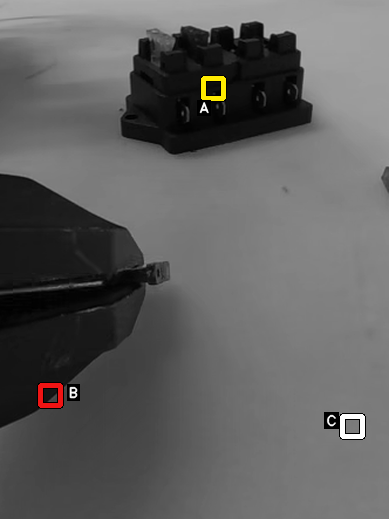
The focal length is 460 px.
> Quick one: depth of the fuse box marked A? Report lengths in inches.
6.8in.
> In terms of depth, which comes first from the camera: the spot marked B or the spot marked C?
The spot marked B.
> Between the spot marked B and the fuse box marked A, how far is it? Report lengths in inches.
5.4in.
